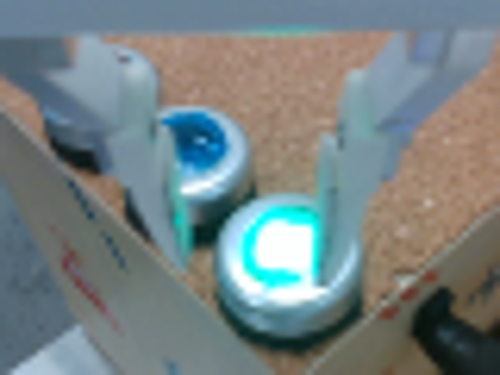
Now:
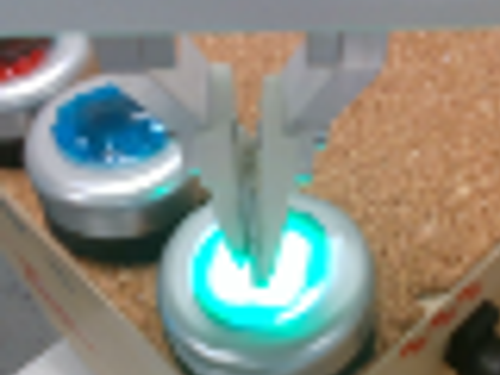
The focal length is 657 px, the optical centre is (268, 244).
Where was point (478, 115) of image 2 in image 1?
[442, 148]
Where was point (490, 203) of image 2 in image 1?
[447, 212]
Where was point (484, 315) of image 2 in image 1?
[441, 298]
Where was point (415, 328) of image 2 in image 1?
[391, 296]
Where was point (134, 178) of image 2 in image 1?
[197, 182]
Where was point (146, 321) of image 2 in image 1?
[198, 286]
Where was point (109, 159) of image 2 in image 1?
[178, 168]
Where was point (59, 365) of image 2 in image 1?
[73, 350]
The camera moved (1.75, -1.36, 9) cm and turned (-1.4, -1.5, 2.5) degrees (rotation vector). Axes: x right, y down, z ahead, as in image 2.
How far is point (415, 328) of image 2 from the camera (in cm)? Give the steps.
Same point in image 1: (391, 296)
Lens distortion: small
Corrected for the turn = (391, 296) rotated by (1.4, 1.5, -2.5) degrees = (411, 274)
Parallax in y = 274 - 328 = -54 px
Pixels from centre = 274 - 244 = 30 px
Depth = (focal length * move down - pixels from centre * move ahead) / parallax = (657 * (-1.36) - 30 * 9) / (-54) = (-893.52 - 270) / (-54) = -1163.52 / (-54) = 21.5 cm
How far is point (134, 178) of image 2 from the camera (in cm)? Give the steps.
Same point in image 1: (197, 182)
Lens distortion: small
Corrected for the turn = (197, 182) rotated by (1.4, 1.5, -2.5) degrees = (211, 169)
Parallax in x = 211 - 134 = 77 px
Pixels from centre = 211 - 268 = -57 px
Depth = (focal length * move right - pixels from centre * move ahead) / parallax = (657 * 1.75 - (-57) * 9) / 77 = (1149.75 - (-513)) / 77 = 1662.75 / 77 = 21.6 cm
